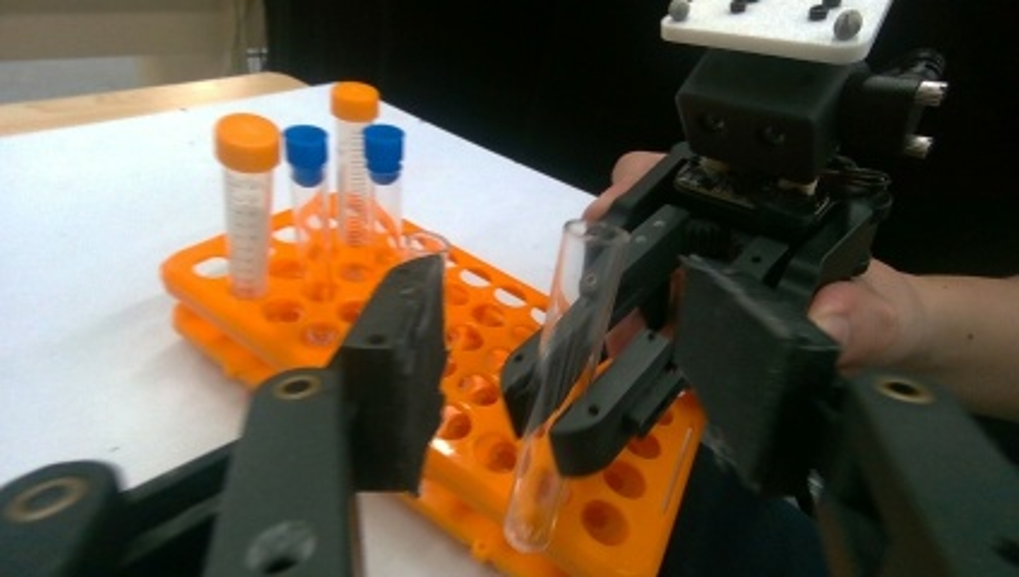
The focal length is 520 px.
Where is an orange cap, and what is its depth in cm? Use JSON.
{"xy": [246, 133], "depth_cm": 17.5}
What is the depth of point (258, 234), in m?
0.204
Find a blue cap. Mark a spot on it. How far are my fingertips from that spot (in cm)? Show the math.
Where the fingertips would meet: pixel (556, 318), depth ≈ 11.2 cm
Blue cap: pixel (306, 138), depth ≈ 19.1 cm
Ahead = object depth - fingertip depth = 19.1 - 11.2 = 7.9 cm
Right of the fingertips ≈ -8.4 cm
Down from the fingertips ≈ -6.1 cm
Total distance = sqrt(ahead^2 + right^2 + down^2) = sqrt(7.9^2 + (-8.4)^2 + (-6.1)^2) = 13.0 cm
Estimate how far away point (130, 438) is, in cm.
21.4
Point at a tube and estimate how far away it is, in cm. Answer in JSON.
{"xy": [592, 246], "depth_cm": 11.5}
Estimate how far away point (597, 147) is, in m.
1.128
